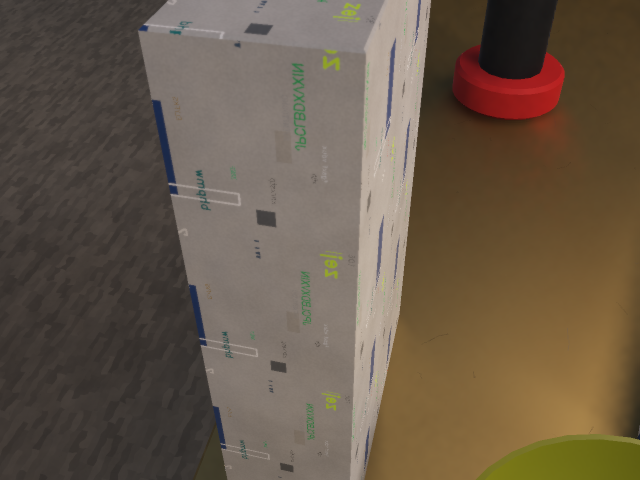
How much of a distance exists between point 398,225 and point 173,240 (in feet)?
5.484

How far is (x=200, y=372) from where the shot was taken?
1.601 meters

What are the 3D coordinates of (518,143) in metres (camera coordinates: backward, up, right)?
(-0.649, 0.093, 0.191)

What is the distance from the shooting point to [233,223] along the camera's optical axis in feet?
0.698

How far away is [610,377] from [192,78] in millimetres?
371

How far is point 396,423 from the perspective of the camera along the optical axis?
1.375ft

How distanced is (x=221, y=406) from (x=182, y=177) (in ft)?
0.394

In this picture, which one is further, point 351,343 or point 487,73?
point 487,73

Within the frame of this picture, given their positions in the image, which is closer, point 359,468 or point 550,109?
point 359,468

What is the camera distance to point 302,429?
282 millimetres

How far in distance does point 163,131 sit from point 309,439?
15.3 cm

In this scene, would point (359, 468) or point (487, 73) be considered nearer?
point (359, 468)

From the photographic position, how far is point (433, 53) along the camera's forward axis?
2.598 ft

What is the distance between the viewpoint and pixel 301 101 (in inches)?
6.99

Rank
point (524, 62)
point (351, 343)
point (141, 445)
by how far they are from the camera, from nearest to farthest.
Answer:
point (351, 343) < point (524, 62) < point (141, 445)

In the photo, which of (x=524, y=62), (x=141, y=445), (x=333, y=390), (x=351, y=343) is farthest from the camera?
(x=141, y=445)

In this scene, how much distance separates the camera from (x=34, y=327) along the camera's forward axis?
1712mm

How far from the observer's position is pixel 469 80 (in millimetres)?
677

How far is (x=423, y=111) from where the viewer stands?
2.280ft

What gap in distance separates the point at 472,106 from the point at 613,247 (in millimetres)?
221

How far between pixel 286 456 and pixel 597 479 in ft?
0.546

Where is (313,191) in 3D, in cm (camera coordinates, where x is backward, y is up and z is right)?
(-19.6, 1.4, -0.2)

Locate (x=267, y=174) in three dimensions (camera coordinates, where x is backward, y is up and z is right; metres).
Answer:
(-0.196, 0.019, -0.015)
